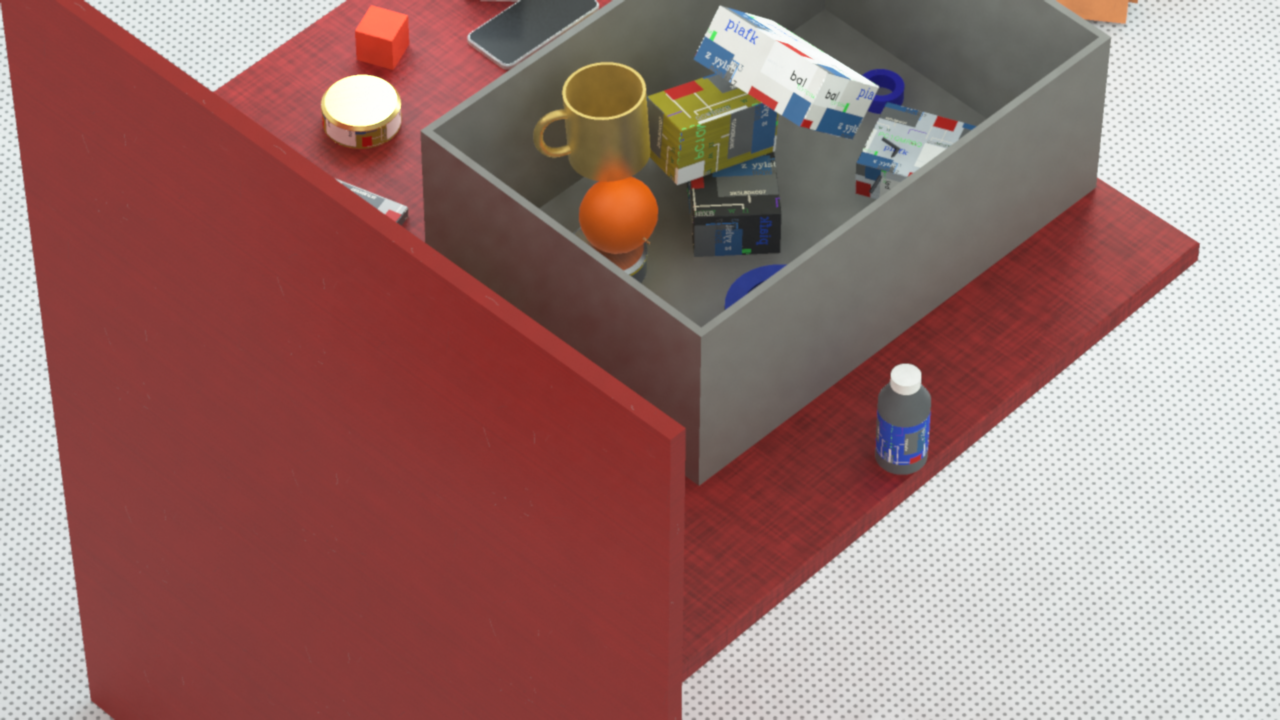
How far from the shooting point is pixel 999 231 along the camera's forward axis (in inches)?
199.91

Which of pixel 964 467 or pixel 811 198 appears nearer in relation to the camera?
pixel 811 198

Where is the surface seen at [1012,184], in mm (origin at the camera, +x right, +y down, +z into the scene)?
(385, -181, 5041)

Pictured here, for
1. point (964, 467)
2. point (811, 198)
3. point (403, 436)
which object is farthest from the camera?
point (964, 467)

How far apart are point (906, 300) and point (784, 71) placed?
26.9 centimetres

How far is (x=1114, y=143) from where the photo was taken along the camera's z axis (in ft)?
21.025

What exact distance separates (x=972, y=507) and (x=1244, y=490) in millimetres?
337

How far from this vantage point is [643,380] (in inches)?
191.61

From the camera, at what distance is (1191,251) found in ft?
16.821

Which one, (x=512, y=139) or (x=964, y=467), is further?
(x=964, y=467)

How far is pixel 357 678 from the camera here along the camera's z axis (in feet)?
17.103

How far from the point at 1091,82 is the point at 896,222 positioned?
0.295 metres

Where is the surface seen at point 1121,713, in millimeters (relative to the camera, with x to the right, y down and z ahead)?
(569, 418, 5763)

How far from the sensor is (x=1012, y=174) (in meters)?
5.029

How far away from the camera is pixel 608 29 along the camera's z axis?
5.067 metres

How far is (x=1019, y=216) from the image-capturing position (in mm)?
5092

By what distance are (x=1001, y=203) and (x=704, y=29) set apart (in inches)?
15.50
